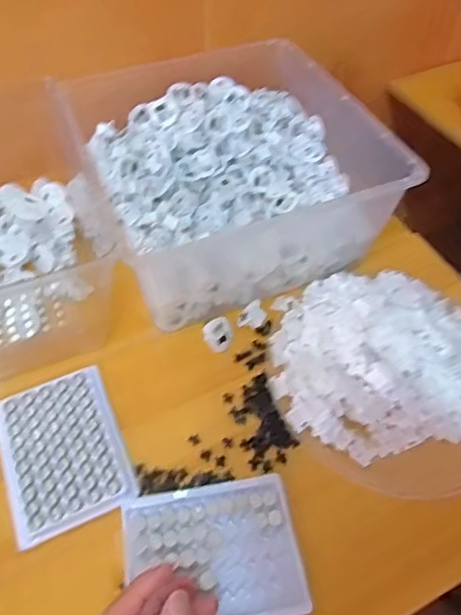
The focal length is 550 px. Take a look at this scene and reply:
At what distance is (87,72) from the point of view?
2.011 ft

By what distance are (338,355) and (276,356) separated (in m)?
0.059

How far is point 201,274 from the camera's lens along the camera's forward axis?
538 mm

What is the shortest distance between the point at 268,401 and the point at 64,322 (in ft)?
0.688

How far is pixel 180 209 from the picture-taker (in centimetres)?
61.0

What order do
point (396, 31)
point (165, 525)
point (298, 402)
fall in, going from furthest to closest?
point (396, 31) > point (298, 402) > point (165, 525)

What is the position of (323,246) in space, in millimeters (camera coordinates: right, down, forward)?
(98, -66, 583)

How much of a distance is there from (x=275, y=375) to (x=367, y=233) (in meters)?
0.174

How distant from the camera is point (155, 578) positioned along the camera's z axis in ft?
1.248

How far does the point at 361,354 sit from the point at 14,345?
12.73 inches

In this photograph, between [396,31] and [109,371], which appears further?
[396,31]

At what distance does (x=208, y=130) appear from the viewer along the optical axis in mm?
610

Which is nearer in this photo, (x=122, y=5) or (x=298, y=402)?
(x=298, y=402)

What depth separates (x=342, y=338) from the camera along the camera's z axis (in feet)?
1.712

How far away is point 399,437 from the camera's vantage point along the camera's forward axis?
0.504m

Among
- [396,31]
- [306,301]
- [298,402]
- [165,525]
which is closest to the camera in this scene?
[165,525]

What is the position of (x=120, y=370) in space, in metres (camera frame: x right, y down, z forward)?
(-0.105, 0.057, 0.533)

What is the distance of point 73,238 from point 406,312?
1.171 ft

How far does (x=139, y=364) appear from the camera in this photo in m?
0.539

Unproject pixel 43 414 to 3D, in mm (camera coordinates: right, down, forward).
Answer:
(-164, 91, 498)

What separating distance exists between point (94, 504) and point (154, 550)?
58 mm

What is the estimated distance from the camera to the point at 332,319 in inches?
20.88

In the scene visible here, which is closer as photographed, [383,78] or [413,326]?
[413,326]
